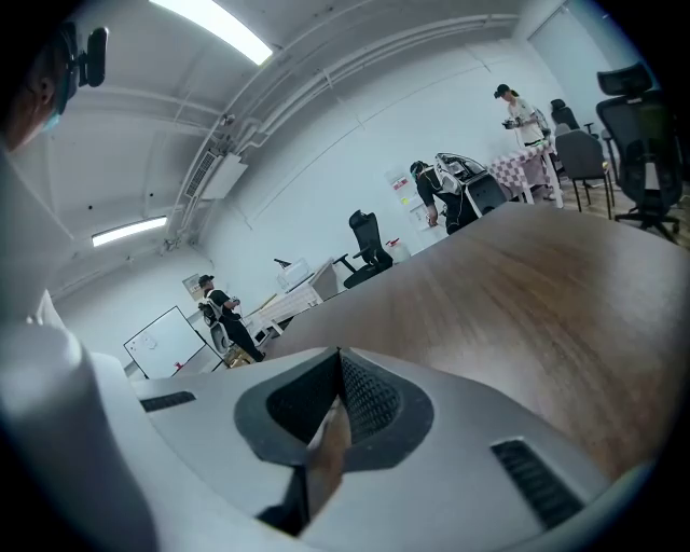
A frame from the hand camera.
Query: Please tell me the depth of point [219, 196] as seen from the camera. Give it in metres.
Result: About 2.349 m.
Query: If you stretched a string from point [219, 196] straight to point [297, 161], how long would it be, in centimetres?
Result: That's roughly 153.4 cm.
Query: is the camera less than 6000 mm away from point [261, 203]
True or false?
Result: True.
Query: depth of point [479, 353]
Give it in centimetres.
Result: Somewhere near 18.3 cm.
